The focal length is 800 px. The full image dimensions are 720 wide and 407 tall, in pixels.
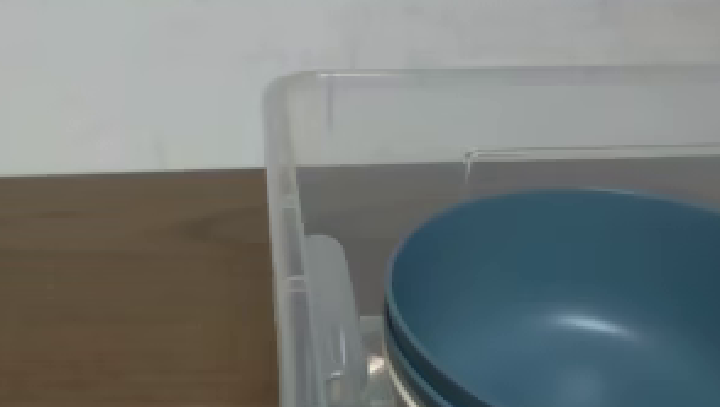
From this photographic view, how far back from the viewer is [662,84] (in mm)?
390

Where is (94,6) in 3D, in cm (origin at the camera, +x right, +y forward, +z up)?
(-18.3, 54.7, 13.4)

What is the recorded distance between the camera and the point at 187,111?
0.585 meters

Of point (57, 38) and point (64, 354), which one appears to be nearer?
point (64, 354)

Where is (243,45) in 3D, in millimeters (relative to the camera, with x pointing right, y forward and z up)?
(-83, 570, 110)

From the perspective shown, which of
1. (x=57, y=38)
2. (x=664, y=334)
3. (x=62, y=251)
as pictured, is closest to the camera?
(x=664, y=334)

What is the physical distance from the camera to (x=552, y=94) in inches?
15.23

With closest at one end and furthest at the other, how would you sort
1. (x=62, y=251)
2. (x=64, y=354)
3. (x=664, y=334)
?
(x=664, y=334) < (x=64, y=354) < (x=62, y=251)

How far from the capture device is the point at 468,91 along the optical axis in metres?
0.381

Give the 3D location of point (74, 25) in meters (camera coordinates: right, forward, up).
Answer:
(-0.199, 0.551, 0.122)

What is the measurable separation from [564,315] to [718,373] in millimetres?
64

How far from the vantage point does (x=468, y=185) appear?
401 mm

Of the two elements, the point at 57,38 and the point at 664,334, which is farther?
the point at 57,38

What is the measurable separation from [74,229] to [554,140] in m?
0.313

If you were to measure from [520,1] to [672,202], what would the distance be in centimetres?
27.6

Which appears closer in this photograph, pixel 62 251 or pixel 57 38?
pixel 62 251

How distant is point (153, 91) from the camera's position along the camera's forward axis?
0.576m

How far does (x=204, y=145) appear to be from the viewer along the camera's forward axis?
1.963ft

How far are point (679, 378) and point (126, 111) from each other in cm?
41.6

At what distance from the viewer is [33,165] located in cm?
58.9

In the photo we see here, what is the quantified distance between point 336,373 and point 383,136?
208 millimetres

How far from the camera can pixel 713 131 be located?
0.404 m

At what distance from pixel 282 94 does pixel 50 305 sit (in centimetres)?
19.5
